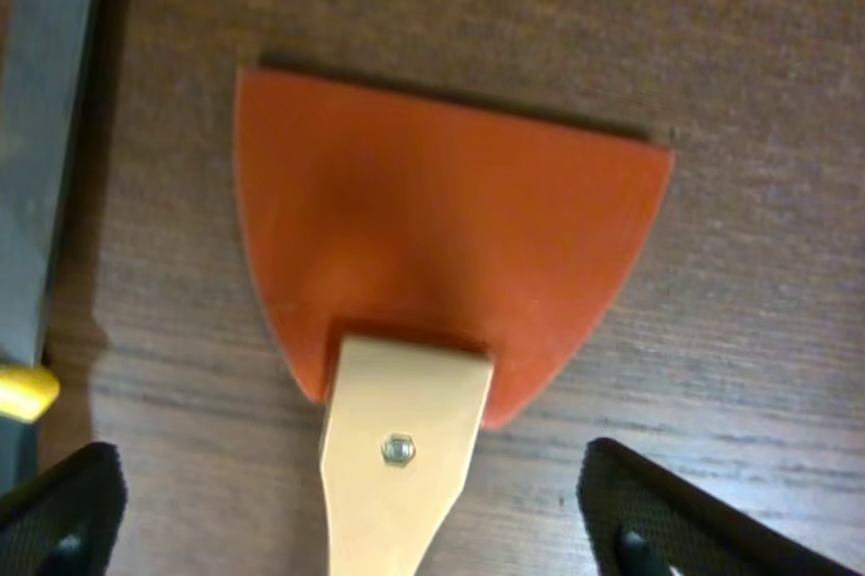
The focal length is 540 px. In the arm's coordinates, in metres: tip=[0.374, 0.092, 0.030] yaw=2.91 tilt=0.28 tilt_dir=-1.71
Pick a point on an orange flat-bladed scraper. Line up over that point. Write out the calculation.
Orange flat-bladed scraper: at (446, 219)
Going straight down, the gripper lands at: (353, 417)
Offset right in the picture ≈ 0.020 m
Offset up in the picture ≈ 0.043 m
Picture right, in the arm's axes = (cos(yaw), sin(yaw)) = (cos(2.91), sin(2.91)) = (-0.973, 0.230)
Picture up, in the arm's axes = (-sin(yaw), cos(yaw)) = (-0.230, -0.973)
Move = offset right * picture right + offset up * picture up = 0.020 * (-0.973, 0.230) + 0.043 * (-0.230, -0.973) = (-0.029, -0.037) m
Target = tip + move = (0.374, 0.092) + (-0.029, -0.037) = (0.345, 0.055) m
Distance to move = sqrt((-0.029)^2 + (-0.037)^2) = 0.047 m
Lined up to begin with (within 0.02 m)? 0.047 >= 0.02, so no
